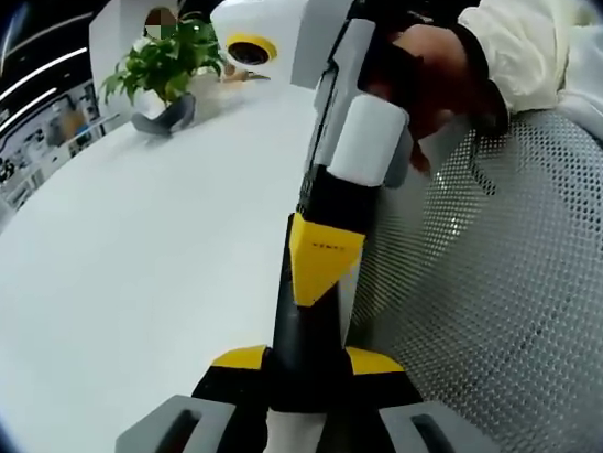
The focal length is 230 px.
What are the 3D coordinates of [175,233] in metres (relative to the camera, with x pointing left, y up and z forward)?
(0.123, -0.006, 0.204)

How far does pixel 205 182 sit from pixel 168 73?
0.418m

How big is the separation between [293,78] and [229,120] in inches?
17.37

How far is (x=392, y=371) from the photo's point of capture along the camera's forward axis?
7.3 cm

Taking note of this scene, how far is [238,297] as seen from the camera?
151 mm

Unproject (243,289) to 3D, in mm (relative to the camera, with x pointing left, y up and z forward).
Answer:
(41, -44, 156)

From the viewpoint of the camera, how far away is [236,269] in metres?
0.170

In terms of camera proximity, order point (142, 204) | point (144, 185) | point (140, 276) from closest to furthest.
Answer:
1. point (140, 276)
2. point (142, 204)
3. point (144, 185)

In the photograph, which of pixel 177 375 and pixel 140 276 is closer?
pixel 177 375

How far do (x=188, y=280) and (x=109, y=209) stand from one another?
21.4cm

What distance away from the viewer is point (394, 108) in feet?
0.208

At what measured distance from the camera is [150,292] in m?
0.152

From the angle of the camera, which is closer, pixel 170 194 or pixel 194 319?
pixel 194 319

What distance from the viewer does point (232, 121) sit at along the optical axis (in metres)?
0.477

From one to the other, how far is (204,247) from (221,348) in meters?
0.093

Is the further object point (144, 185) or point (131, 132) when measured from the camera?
point (131, 132)

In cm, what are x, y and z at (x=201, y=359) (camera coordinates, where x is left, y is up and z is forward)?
(6.2, -8.1, 11.6)

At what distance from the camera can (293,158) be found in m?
0.307

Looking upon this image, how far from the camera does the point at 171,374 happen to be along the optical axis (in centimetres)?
10.6

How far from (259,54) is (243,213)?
151 mm

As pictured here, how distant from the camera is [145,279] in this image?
16.2 centimetres

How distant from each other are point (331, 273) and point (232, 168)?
0.810ft

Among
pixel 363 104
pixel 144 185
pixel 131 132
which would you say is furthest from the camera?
pixel 131 132
